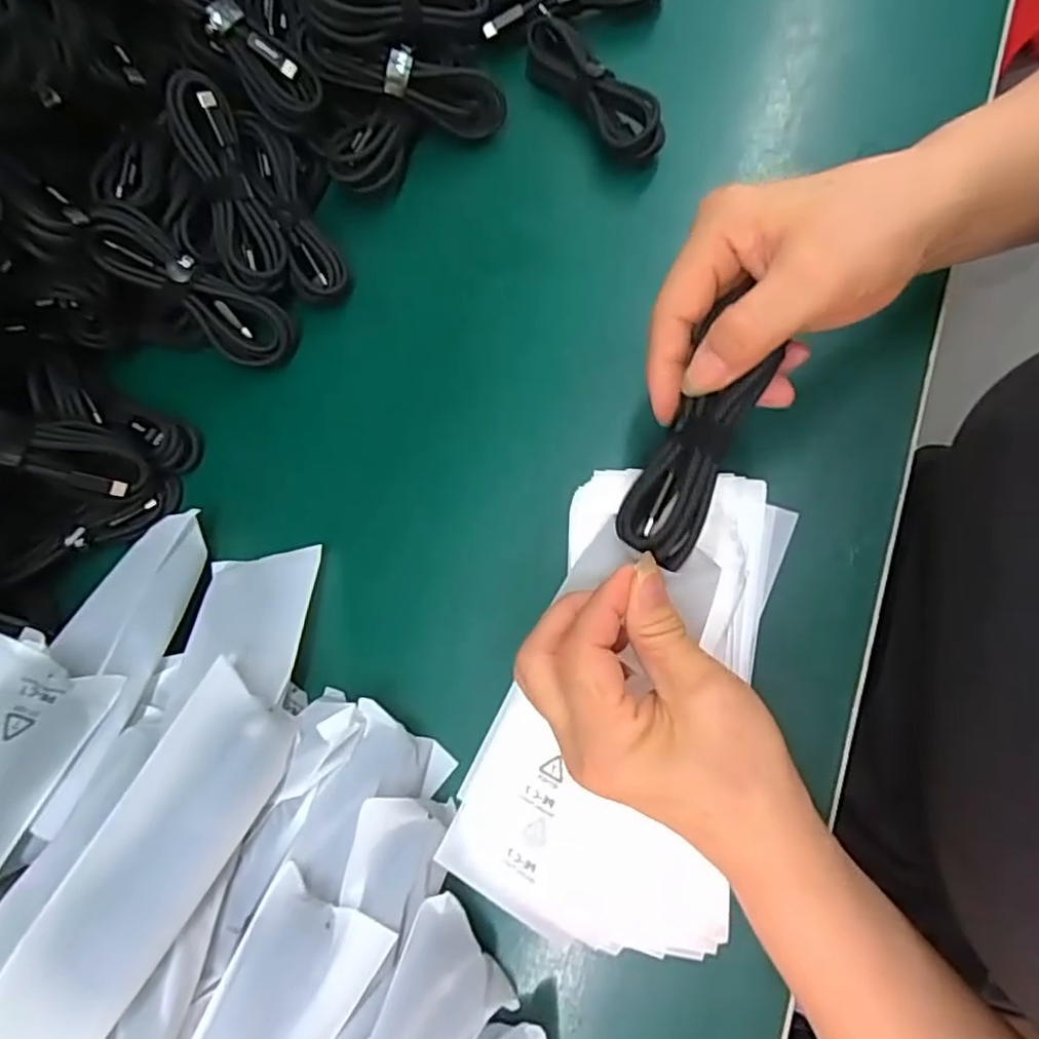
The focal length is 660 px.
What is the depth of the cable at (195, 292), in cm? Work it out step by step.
Opposite edges: (89, 220), (291, 356)
Physical size ~ 13.1 cm
Size in the image = sqrt((291 - 89)**2 + (356 - 220)**2) = 244 px
Distance = focal length * physical size / size in the image = 660 * 13.1 / 244 = 35.4 cm
